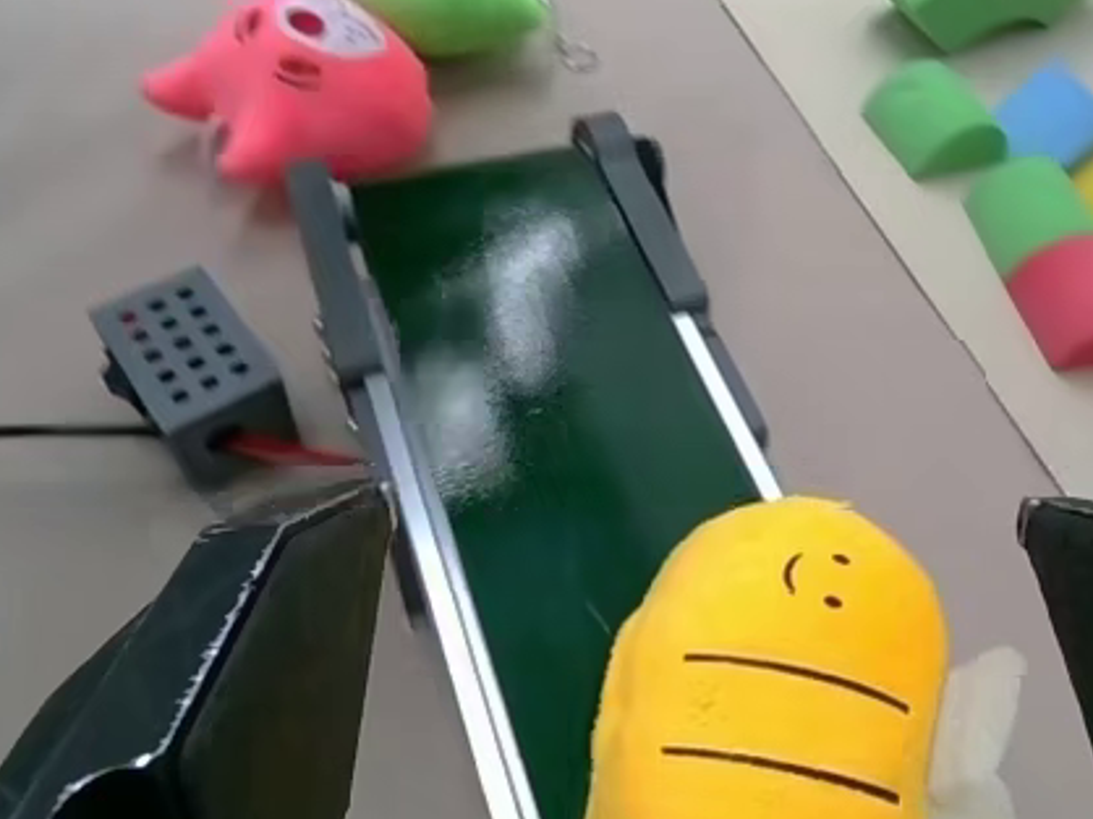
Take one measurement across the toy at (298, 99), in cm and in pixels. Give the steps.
True span ≈ 8.3 cm
Edges: (224, 174), (377, 21)
Apparent span = sqrt((377 - 224)^2 + (174 - 21)^2) = 216 px
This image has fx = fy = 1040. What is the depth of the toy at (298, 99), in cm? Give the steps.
Distance from the camera = focal length * true span / apparent span = 1040 * 8.3 / 216 = 40.0 cm
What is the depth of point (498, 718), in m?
0.229
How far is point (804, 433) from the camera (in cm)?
36.4
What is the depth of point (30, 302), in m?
0.365
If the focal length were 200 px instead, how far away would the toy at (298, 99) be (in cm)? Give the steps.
Distance from the camera = focal length * true span / apparent span = 200 * 8.3 / 216 = 7.7 cm
